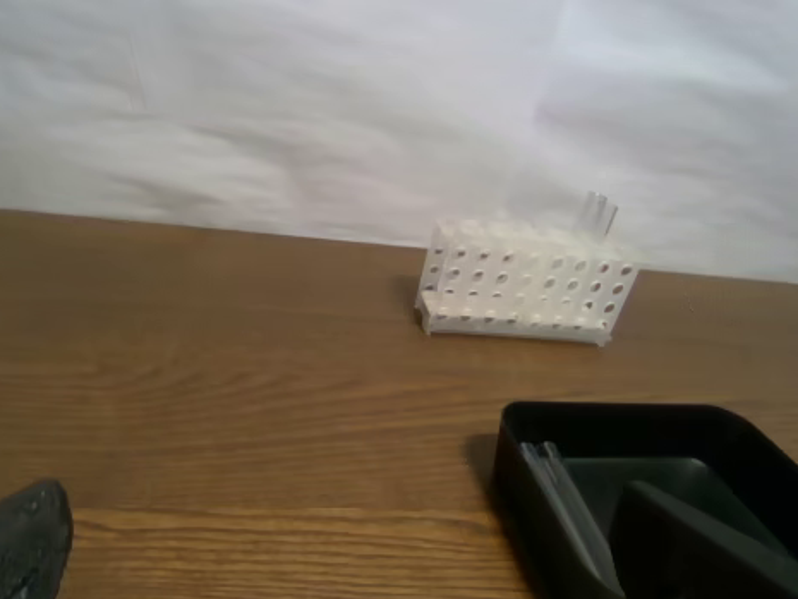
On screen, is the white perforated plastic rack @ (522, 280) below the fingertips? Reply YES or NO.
NO.
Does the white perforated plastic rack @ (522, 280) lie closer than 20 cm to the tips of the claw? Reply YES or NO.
NO.
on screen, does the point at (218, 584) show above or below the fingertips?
Below.
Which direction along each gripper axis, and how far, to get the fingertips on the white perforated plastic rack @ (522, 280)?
Right 13.8 cm, then down 12.1 cm, then forward 38.7 cm.
